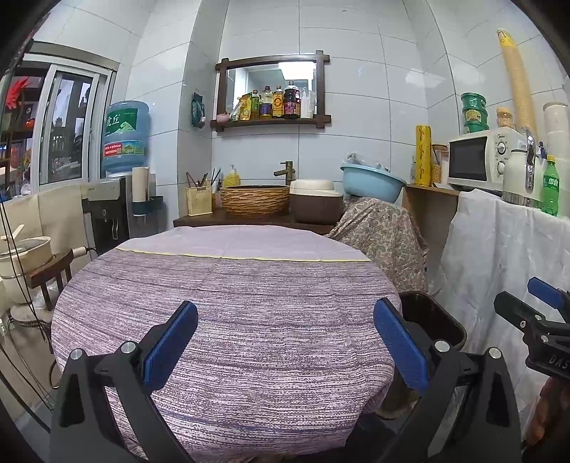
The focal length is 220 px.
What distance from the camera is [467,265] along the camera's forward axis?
1.758ft

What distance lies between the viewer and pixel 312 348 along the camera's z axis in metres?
0.255

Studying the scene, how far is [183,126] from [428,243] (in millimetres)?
1638

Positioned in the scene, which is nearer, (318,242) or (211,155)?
(318,242)

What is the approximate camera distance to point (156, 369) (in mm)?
60

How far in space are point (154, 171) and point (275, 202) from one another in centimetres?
72.5

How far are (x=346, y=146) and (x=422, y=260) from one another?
81.1 centimetres

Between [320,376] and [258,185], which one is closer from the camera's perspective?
[320,376]

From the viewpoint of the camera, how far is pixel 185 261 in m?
0.506

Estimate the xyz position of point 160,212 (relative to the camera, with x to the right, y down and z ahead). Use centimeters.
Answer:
(-71.5, -15.1, 109.7)

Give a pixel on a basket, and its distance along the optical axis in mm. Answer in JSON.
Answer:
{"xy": [254, 201], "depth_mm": 989}

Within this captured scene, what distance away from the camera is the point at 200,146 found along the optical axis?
120.5cm

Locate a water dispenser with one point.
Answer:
(124,142)

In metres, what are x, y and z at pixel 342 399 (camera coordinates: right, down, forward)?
(0.058, 0.166, 0.176)

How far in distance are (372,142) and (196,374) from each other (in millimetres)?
1430

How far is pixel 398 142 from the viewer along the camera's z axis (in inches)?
46.78

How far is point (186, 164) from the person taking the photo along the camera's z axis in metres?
1.088

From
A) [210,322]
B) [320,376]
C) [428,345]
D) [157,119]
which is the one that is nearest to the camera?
[428,345]

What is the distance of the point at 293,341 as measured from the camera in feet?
0.882
